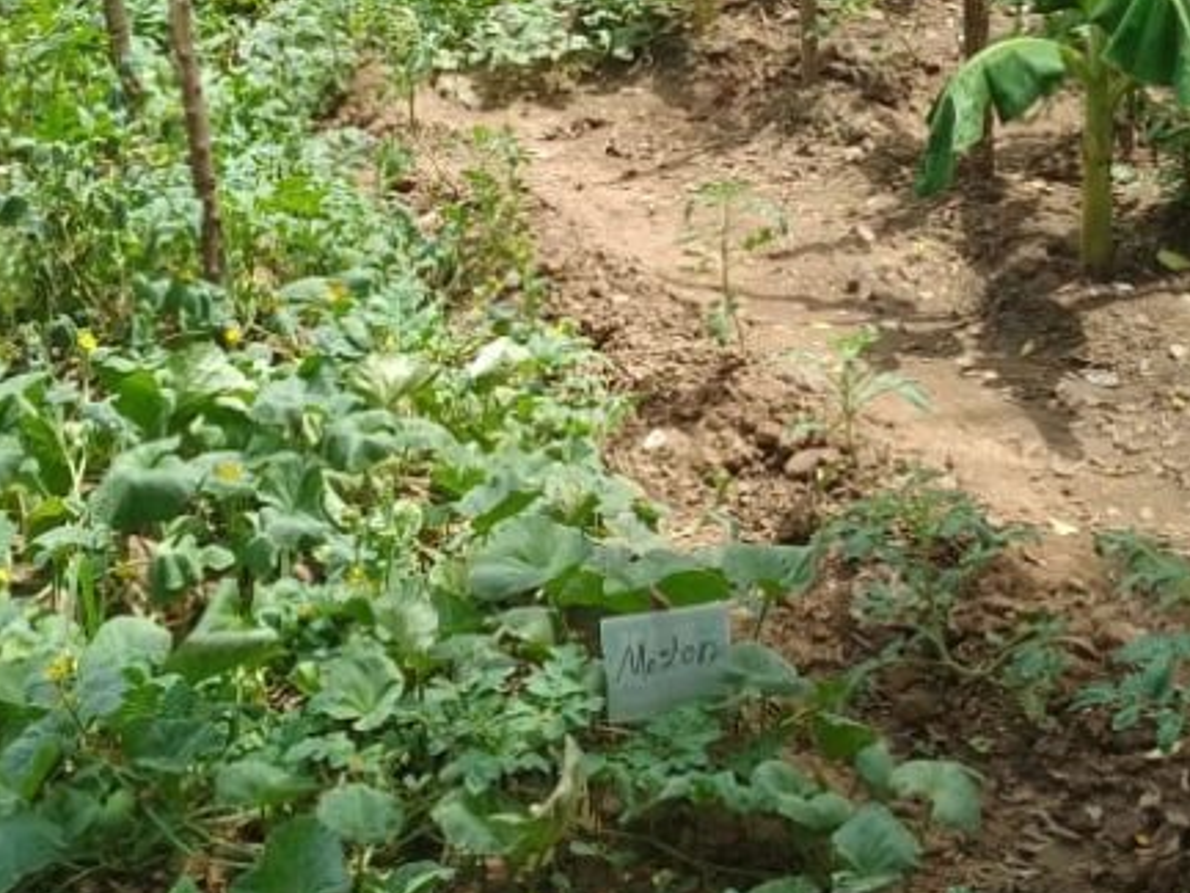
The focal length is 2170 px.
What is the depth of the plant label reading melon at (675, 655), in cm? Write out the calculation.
Opposite edges: (600, 658), (732, 658)
True size ≈ 18.1 cm
Size in pixels = 732 − 600 = 132 px
Depth = focal length × true size / size in pixels = 2170 × 18.1 / 132 = 297.6 cm
